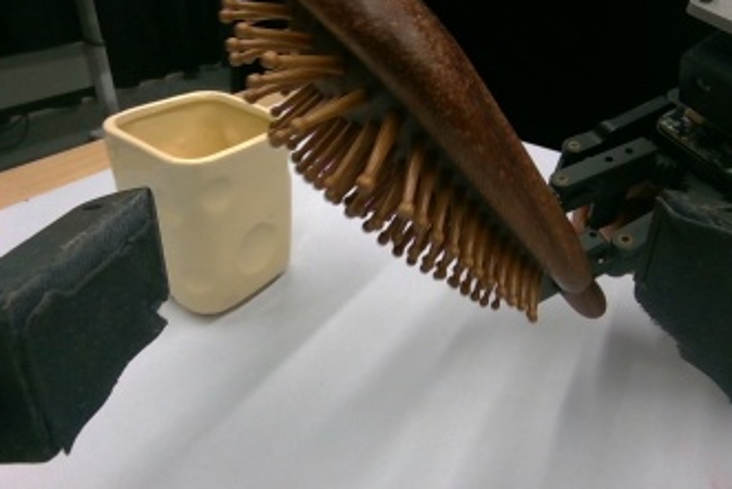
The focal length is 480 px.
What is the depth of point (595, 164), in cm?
21.4
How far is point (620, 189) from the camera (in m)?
0.22
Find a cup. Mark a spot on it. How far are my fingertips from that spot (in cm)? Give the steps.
Where the fingertips would meet: pixel (409, 232), depth ~ 11.2 cm
Cup: pixel (189, 144), depth ~ 31.0 cm
Ahead = object depth - fingertip depth = 31.0 - 11.2 = 19.8 cm
Right of the fingertips ~ -12.5 cm
Down from the fingertips ~ -5.3 cm
Distance = sqrt(ahead**2 + right**2 + down**2) = sqrt(19.8**2 + (-12.5)**2 + (-5.3)**2) = 24.0 cm
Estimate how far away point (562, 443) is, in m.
0.25
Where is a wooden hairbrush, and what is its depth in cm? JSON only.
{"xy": [392, 127], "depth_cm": 9.6}
